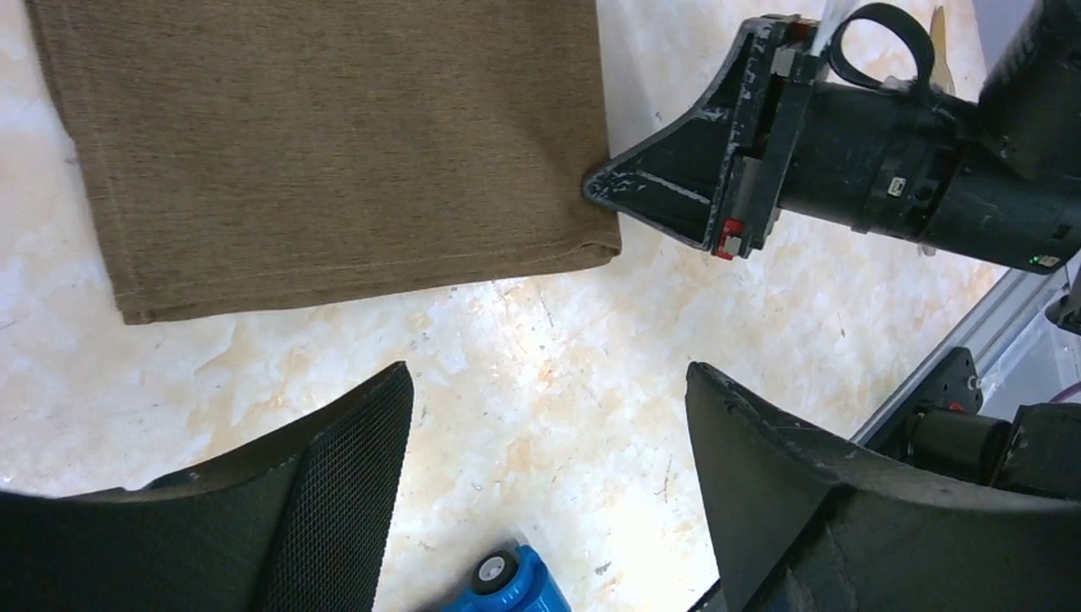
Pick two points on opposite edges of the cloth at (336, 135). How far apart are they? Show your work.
Actual span ≈ 24.2 cm
Opposite edges: (79, 162), (603, 108)
Span in the image = √((603 - 79)² + (162 - 108)²) = 527 px
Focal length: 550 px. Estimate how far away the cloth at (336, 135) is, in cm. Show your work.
Distance from the camera = focal length × actual span / span in the image = 550 × 24.2 / 527 = 25.3 cm
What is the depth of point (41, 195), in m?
0.205
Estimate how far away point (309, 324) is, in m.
0.253
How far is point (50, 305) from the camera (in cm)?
20.9
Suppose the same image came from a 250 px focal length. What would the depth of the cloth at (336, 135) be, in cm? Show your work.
Distance from the camera = focal length × actual span / span in the image = 250 × 24.2 / 527 = 11.5 cm
